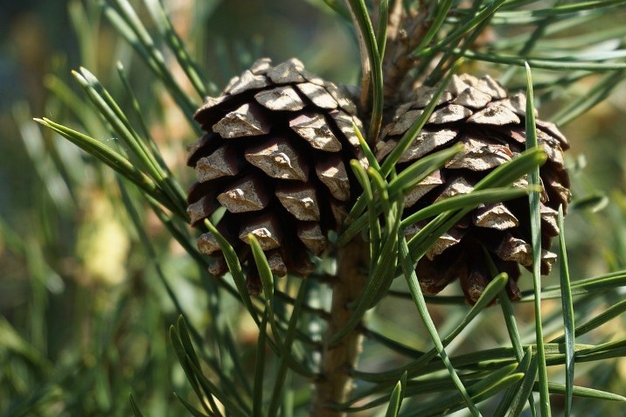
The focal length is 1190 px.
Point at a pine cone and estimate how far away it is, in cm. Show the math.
Position in the image: (274, 167)
Opposite edges: (253, 293), (294, 59)
Span in the image = sqrt((294 - 253)^2 + (293 - 59)^2) = 238 px
Real span: about 4.7 cm
Depth = focal length * real span / span in the image = 1190 * 4.7 / 238 = 23.5 cm
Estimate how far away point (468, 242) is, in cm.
23.4
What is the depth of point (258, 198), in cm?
23.1
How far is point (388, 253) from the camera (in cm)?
21.7
